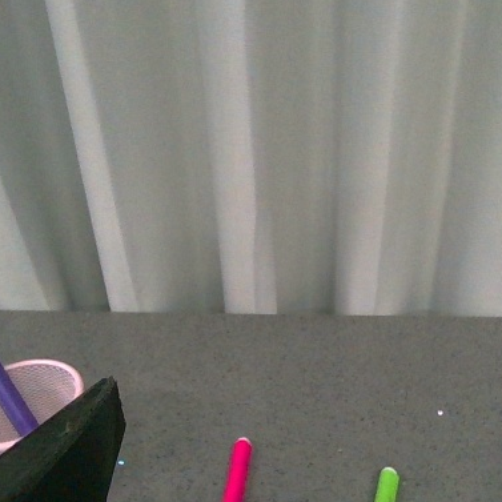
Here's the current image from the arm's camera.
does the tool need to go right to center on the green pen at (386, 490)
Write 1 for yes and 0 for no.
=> 1
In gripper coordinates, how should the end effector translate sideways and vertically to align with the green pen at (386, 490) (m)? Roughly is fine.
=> right: 0.07 m and down: 0.28 m
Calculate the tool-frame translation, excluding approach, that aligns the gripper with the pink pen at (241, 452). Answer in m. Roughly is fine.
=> left: 0.05 m and down: 0.28 m
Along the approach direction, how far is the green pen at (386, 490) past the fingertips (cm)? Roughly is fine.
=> approx. 20 cm
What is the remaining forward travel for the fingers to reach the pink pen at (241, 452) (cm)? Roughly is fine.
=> approx. 24 cm
